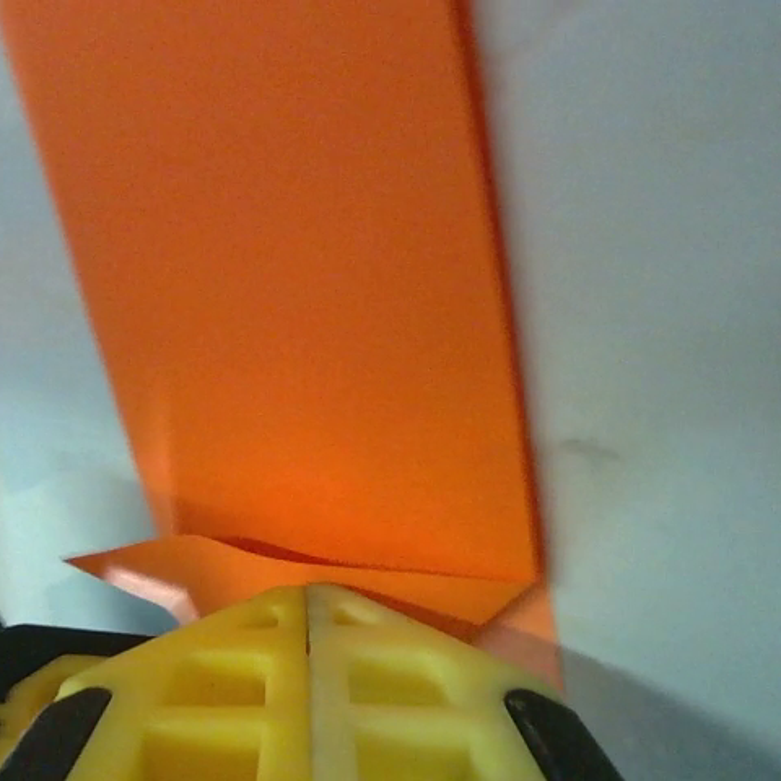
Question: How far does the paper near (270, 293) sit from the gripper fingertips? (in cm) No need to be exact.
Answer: 5cm

